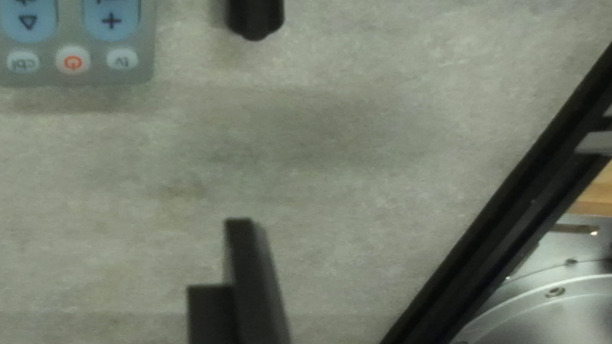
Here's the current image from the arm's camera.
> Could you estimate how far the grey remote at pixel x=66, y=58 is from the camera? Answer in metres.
0.223
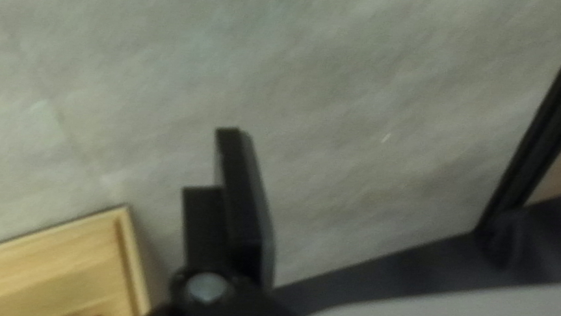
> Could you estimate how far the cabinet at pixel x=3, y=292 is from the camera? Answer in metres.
0.411
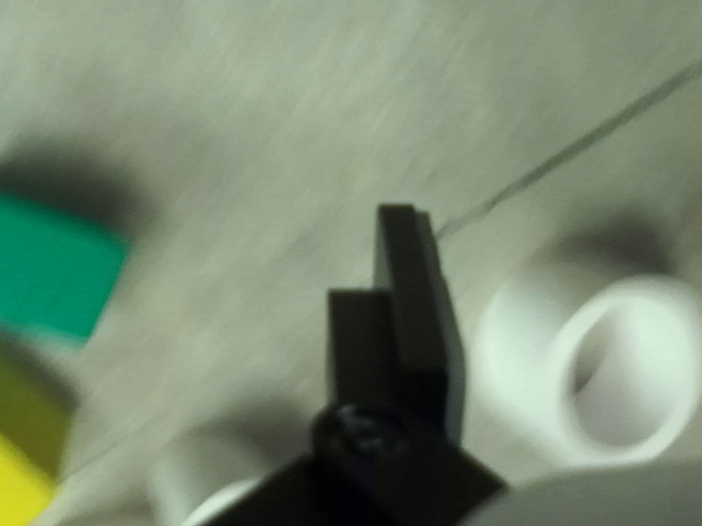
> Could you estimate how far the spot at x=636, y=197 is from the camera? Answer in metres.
0.372
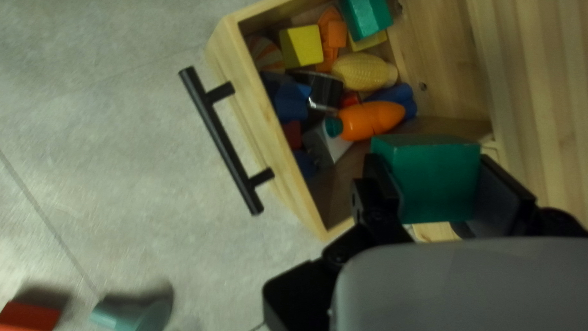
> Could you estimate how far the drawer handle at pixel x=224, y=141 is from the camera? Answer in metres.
0.258
